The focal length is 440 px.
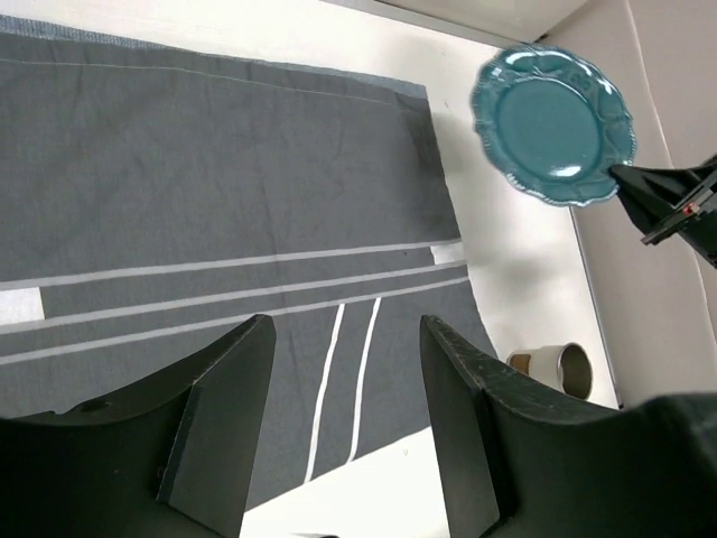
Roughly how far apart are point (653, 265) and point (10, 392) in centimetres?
85.7

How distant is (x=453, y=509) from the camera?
102 mm

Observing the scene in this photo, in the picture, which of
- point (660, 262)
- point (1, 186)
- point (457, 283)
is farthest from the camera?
point (660, 262)

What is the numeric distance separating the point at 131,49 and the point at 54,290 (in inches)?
8.60

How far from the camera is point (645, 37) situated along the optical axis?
0.696 meters

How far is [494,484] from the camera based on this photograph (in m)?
0.069

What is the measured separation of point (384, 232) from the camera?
0.509m

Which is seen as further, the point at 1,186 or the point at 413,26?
the point at 413,26

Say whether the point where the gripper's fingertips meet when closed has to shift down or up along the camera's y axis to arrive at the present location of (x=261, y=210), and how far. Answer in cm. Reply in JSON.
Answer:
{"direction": "up", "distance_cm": 7.9}

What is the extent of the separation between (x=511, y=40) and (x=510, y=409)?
2.799 feet

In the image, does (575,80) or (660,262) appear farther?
(660,262)

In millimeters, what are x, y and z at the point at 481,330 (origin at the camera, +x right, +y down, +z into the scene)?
(156, 72, 574)

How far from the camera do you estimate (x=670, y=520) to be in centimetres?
3.5

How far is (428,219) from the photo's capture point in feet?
1.819

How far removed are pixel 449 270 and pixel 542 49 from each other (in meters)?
0.280

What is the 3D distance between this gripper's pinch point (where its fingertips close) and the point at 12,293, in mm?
285

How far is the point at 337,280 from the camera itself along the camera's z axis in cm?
46.1

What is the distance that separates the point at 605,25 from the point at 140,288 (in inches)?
32.73

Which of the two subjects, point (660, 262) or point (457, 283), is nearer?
point (457, 283)

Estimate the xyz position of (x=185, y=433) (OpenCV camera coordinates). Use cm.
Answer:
(-3.1, 2.8, 7.7)

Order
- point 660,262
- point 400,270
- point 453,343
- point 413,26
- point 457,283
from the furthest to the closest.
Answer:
point 660,262
point 413,26
point 457,283
point 400,270
point 453,343

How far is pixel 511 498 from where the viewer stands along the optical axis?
6.5cm

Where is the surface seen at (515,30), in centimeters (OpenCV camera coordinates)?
(26.9, -42.6, 75.7)

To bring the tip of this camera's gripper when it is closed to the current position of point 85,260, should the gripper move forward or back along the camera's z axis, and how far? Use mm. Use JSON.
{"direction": "forward", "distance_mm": 183}

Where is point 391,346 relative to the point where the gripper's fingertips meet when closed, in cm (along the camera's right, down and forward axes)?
(3.9, 6.3, 33.9)

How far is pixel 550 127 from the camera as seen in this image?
1.654ft

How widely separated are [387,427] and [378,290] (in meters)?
0.147
